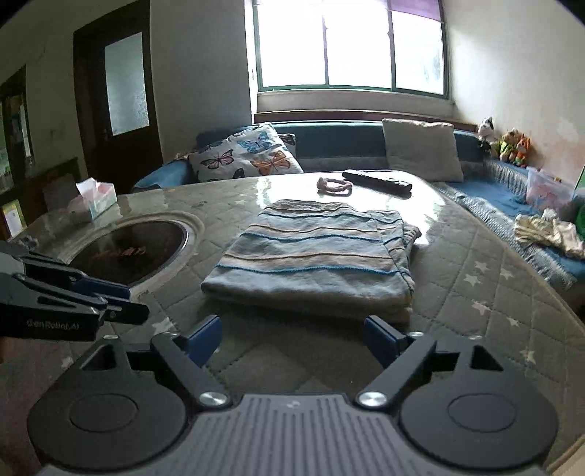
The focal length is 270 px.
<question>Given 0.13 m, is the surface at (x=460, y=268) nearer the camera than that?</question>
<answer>no</answer>
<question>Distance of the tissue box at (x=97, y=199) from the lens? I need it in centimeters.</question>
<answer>about 52.8 cm</answer>
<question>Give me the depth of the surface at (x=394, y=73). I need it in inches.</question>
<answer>about 88.4 in</answer>
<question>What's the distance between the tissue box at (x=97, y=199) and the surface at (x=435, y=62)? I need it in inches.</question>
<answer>about 128.3 in</answer>
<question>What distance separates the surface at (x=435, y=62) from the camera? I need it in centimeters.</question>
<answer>about 213.7 cm</answer>
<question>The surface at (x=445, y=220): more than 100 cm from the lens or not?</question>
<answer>no</answer>
